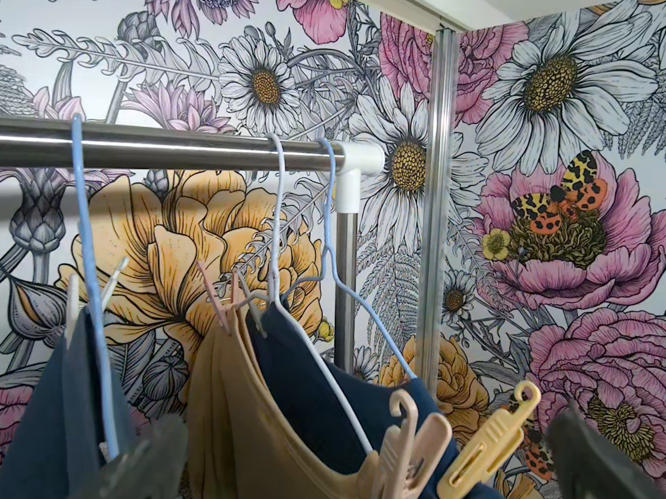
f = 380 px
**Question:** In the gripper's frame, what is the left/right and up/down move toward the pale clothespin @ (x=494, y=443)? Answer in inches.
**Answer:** It's 2.5in to the right and 3.9in down in the gripper's frame.

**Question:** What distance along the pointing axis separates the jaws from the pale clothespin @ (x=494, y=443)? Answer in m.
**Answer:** 0.067m.

